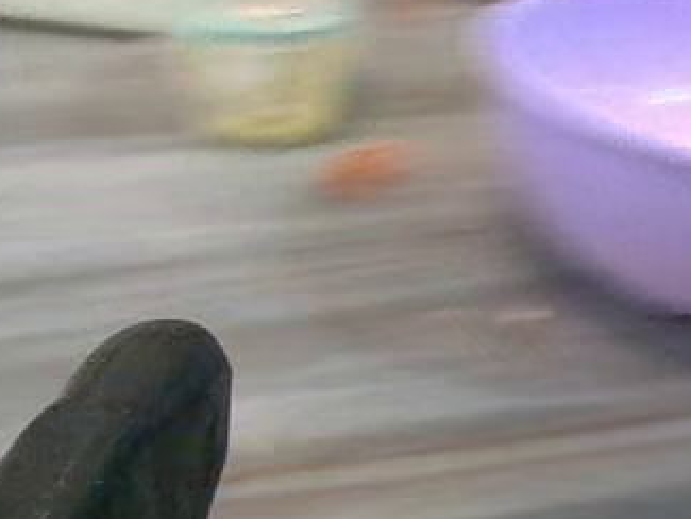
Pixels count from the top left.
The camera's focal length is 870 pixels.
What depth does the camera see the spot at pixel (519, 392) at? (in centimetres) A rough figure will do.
Roughly 21 centimetres
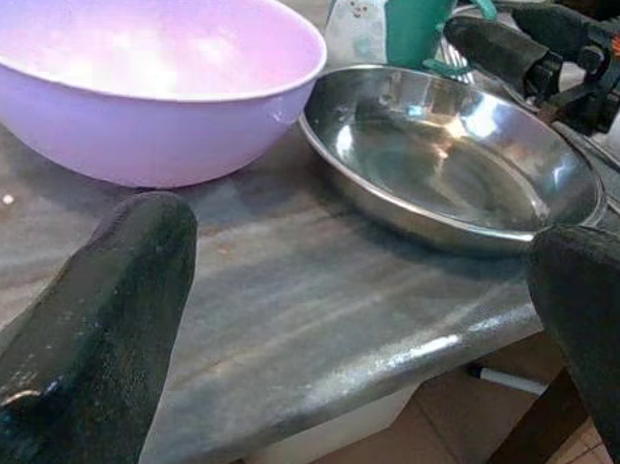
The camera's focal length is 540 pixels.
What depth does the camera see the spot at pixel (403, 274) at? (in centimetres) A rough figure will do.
Roughly 23 centimetres
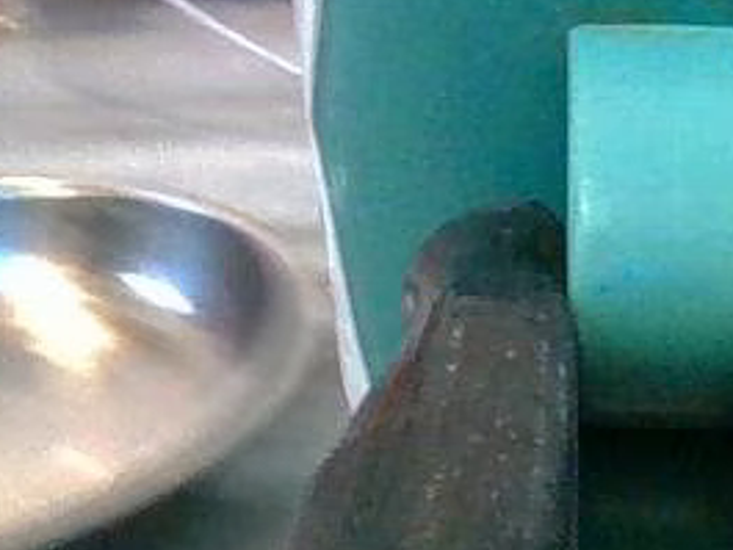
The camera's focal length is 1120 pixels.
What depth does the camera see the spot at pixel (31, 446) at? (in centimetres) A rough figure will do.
Roughly 28 centimetres
